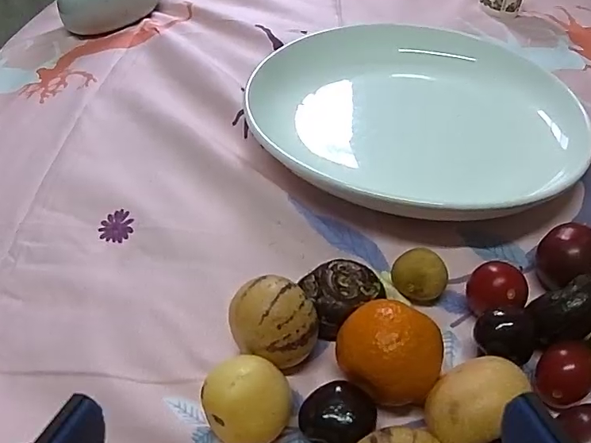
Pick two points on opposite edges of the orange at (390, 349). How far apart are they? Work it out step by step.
Actual size ≈ 3.9 cm
Endpoints: (365, 389), (416, 309)
Size in pixels = √((416 − 365)² + (389 − 309)²) = 95 px
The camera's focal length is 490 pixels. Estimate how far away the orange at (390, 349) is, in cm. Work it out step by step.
Distance from the camera = focal length × actual size ÷ size in pixels = 490 × 3.9 ÷ 95 = 20.1 cm
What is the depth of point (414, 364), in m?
0.190
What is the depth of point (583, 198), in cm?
29.4
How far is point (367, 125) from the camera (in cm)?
34.9
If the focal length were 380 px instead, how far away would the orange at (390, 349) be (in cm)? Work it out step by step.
Distance from the camera = focal length × actual size ÷ size in pixels = 380 × 3.9 ÷ 95 = 15.6 cm
